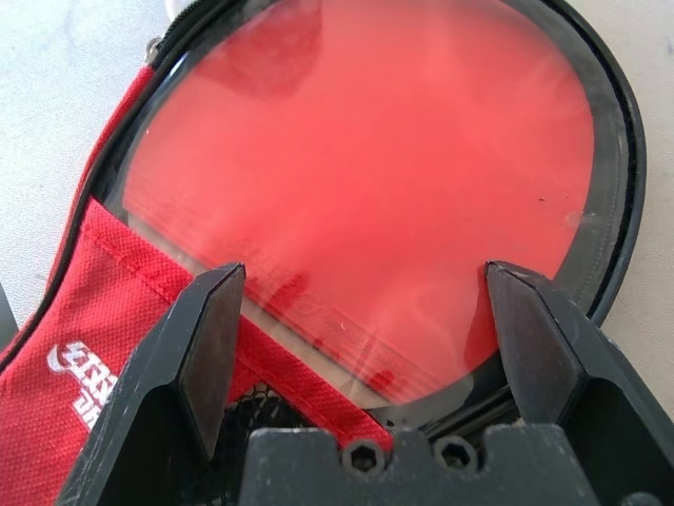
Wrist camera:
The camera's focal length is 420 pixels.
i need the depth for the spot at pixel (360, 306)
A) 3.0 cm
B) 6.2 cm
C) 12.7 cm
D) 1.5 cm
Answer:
C
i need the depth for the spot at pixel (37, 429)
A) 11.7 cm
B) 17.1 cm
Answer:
A
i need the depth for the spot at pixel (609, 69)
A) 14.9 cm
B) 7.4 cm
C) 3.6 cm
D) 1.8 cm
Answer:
A
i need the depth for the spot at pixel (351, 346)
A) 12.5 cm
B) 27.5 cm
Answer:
A
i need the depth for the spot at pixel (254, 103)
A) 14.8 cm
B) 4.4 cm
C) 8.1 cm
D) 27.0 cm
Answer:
A
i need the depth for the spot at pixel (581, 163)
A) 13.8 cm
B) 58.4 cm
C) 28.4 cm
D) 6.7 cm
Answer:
A
